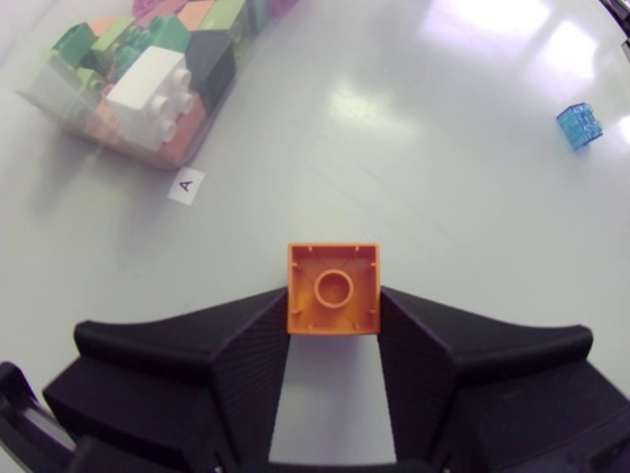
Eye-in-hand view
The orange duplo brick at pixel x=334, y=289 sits 11.0 centimeters from the camera.
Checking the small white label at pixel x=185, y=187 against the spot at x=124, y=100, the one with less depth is the spot at x=124, y=100.
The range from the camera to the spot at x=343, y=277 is 10.7 centimeters.
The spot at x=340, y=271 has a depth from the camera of 10.6 centimeters.
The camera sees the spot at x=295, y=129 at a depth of 14.9 centimeters.
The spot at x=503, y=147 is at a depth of 15.3 centimeters.
